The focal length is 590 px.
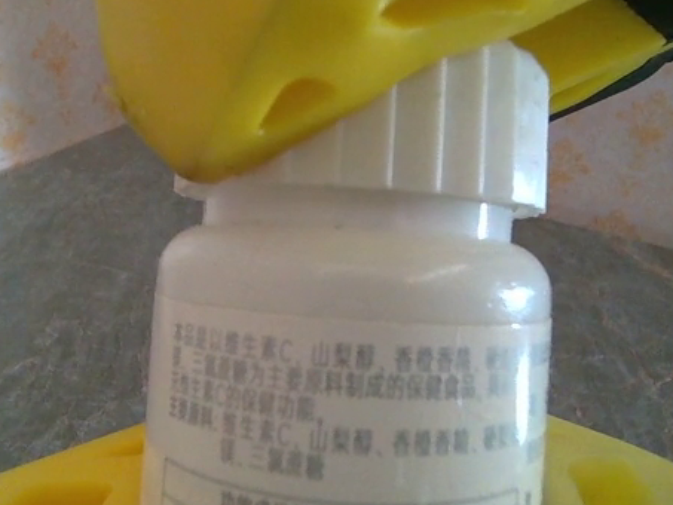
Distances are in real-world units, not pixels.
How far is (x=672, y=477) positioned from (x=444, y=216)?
4.1 centimetres

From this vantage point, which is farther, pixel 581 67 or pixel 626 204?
pixel 626 204

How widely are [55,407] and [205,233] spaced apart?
30.2 cm

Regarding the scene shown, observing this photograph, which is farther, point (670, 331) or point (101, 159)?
point (101, 159)

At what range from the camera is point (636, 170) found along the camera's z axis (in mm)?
571

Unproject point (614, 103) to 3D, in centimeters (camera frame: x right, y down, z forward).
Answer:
(26.6, -14.3, 55.2)

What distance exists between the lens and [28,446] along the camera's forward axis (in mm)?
292

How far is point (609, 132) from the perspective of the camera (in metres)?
0.565

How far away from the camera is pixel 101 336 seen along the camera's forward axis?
0.365 m

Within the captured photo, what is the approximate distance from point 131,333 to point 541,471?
0.343m

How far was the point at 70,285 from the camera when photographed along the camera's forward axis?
406 millimetres

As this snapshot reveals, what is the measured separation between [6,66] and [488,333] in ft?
1.981

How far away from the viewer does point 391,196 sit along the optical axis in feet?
0.183

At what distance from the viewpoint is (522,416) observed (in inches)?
2.29

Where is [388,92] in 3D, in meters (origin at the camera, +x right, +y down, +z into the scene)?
(0.005, -0.015, 0.054)

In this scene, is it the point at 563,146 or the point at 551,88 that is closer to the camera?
the point at 551,88

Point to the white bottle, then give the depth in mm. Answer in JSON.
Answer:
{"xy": [351, 354], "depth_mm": 51}

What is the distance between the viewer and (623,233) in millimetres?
603
